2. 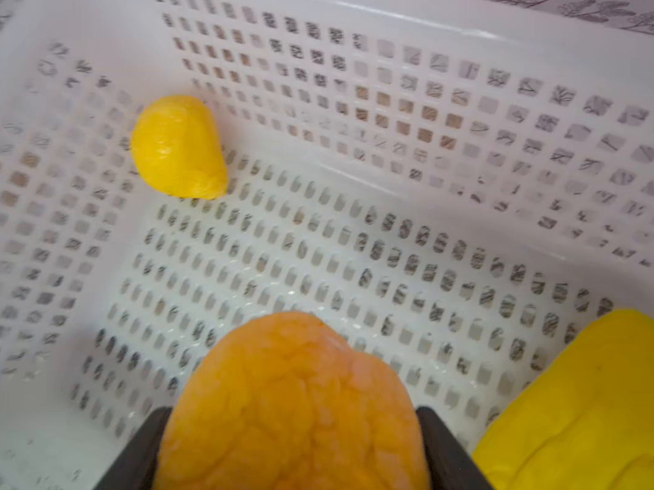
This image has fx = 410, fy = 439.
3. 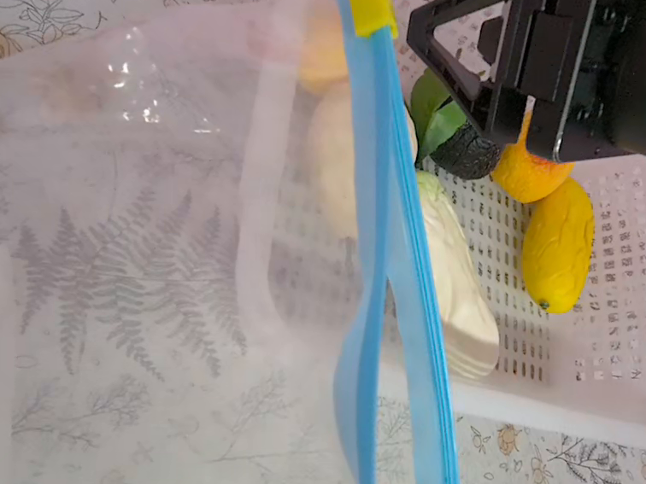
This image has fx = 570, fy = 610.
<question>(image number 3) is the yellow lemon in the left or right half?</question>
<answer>right</answer>
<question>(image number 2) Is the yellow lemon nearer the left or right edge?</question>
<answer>left</answer>
